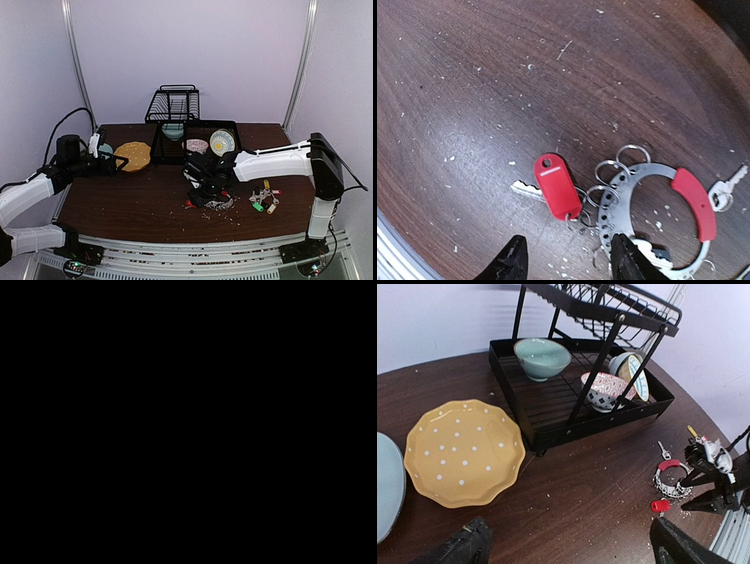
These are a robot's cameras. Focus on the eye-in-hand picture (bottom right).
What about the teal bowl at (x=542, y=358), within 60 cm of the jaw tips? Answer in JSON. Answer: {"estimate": true}
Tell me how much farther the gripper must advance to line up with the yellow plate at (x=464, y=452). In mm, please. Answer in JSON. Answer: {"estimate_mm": 170}
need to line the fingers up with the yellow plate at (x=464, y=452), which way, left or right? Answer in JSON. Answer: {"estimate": "left"}
